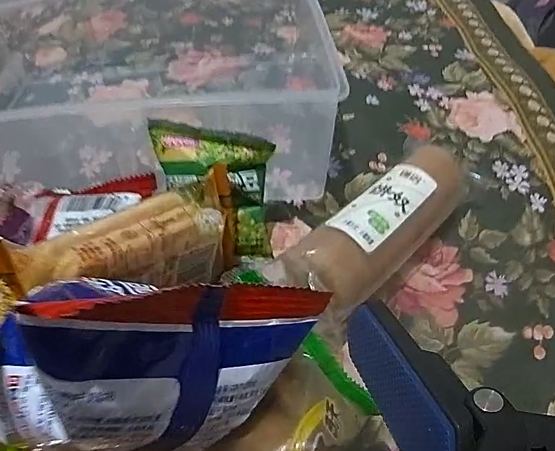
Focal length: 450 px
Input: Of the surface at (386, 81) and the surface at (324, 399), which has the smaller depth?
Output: The surface at (324, 399)
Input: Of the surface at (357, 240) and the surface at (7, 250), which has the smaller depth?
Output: The surface at (7, 250)
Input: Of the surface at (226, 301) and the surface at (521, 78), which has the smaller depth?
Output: The surface at (226, 301)
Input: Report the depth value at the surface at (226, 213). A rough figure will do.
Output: ~0.19 m
